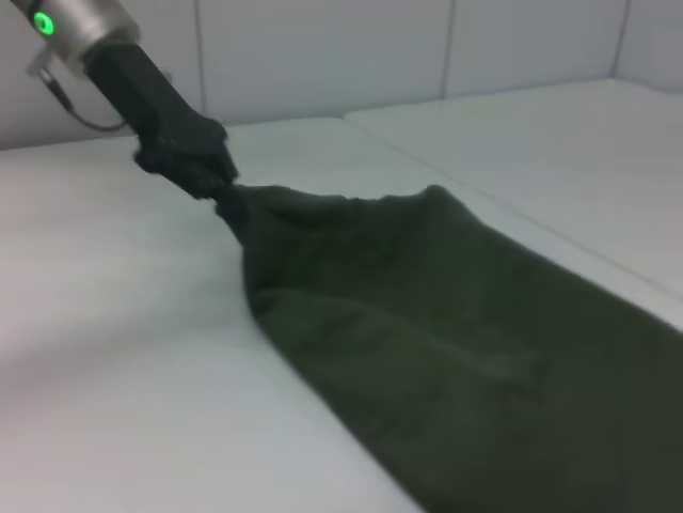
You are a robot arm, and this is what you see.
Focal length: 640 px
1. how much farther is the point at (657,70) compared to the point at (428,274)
57.1 centimeters
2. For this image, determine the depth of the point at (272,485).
32.7 centimeters
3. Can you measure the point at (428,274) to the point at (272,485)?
23.2 centimeters
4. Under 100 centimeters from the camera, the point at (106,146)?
yes
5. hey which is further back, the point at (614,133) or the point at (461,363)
the point at (614,133)
